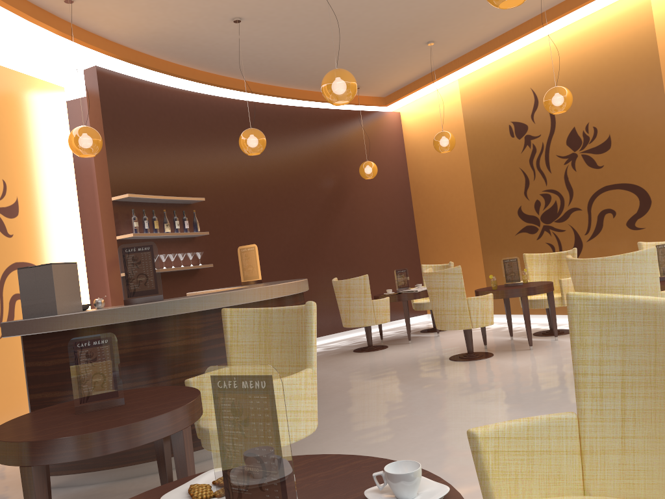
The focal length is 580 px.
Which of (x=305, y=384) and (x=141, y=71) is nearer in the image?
(x=305, y=384)

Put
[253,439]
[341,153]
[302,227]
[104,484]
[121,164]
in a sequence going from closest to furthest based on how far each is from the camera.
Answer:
[253,439], [104,484], [121,164], [302,227], [341,153]

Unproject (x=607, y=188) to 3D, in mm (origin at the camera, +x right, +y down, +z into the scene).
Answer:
(3442, -760, 7207)

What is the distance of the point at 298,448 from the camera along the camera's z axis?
3860 millimetres

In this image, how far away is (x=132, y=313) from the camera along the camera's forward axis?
368 cm

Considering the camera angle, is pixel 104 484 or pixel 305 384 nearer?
pixel 305 384

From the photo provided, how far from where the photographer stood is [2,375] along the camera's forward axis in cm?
574

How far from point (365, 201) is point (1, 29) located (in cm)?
586

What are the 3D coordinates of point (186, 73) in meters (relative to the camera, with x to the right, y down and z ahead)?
(-1.90, -2.29, 7.47)

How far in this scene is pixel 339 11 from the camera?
21.2 ft

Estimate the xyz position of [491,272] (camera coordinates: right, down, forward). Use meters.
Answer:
(2.48, 0.36, 8.99)

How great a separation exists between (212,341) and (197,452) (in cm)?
74

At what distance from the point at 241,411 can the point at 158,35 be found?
6.24m

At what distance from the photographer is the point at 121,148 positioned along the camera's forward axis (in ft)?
22.2

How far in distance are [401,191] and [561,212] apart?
3.18m

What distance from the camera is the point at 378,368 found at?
20.8 ft

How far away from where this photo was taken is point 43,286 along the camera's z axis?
376 centimetres

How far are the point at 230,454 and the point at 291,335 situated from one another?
2.16 metres

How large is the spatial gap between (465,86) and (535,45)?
1381 mm

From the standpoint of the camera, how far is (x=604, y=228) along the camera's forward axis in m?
7.29

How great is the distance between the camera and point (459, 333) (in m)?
8.16

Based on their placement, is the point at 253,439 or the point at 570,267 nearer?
the point at 253,439

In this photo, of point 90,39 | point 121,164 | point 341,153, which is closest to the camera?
point 90,39
